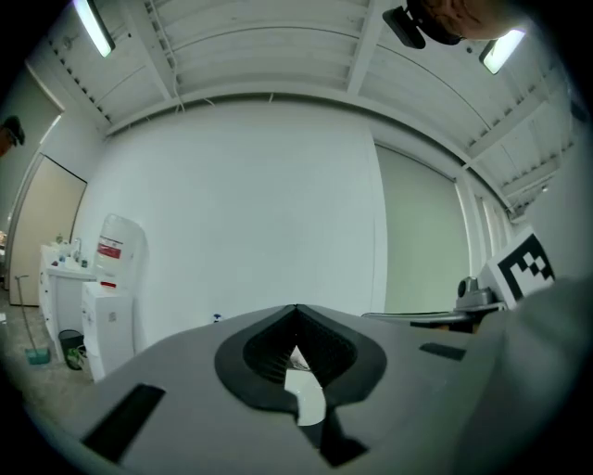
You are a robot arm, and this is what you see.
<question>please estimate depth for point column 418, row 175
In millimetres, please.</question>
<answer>About 1166 millimetres</answer>
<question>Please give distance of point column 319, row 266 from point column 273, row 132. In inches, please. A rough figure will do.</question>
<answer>About 41 inches</answer>
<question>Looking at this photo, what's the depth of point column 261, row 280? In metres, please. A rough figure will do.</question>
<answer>About 0.68 metres</answer>
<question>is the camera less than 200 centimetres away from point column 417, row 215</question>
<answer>Yes</answer>
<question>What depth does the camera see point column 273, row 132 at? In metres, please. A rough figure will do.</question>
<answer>About 0.93 metres</answer>
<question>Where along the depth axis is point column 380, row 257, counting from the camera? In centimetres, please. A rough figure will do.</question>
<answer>About 74 centimetres</answer>
